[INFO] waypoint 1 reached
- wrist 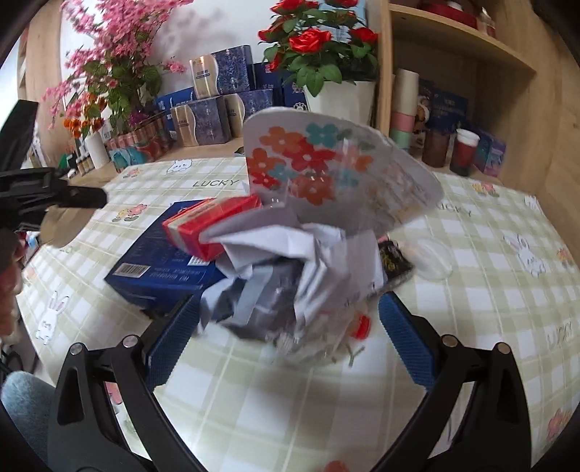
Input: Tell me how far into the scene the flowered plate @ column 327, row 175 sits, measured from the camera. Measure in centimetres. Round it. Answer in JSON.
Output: {"answer_cm": 12}
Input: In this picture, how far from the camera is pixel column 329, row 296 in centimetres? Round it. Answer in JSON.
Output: {"answer_cm": 10}
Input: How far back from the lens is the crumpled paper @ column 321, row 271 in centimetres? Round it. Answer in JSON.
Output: {"answer_cm": 10}
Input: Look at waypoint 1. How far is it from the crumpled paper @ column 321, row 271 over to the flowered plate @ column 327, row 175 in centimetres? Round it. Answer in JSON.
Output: {"answer_cm": 5}
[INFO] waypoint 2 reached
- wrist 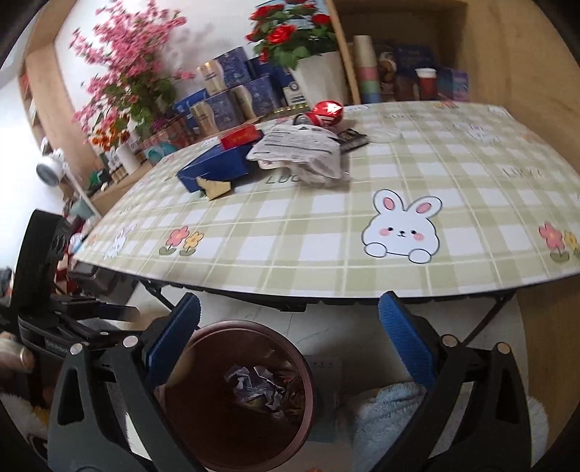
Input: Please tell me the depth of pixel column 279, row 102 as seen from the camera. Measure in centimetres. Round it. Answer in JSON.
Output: {"answer_cm": 81}
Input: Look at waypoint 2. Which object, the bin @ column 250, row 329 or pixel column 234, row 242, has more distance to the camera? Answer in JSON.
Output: {"answer": "bin @ column 250, row 329"}
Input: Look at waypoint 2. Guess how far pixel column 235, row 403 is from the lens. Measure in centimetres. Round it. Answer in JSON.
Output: {"answer_cm": 38}
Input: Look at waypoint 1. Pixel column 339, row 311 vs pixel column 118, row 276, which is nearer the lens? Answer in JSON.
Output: {"answer": "pixel column 339, row 311"}
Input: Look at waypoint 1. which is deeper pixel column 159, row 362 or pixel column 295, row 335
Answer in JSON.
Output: {"answer": "pixel column 295, row 335"}
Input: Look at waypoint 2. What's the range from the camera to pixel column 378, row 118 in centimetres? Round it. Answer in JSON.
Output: {"answer_cm": 40}
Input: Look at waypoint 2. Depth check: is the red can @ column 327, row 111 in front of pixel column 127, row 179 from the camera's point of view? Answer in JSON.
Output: {"answer": true}
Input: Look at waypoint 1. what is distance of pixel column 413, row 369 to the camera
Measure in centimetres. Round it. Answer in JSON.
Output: {"answer_cm": 7}
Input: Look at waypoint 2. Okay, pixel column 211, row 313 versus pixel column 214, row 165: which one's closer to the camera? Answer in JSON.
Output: {"answer": "pixel column 214, row 165"}
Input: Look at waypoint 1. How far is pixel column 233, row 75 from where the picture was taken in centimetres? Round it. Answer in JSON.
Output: {"answer_cm": 56}
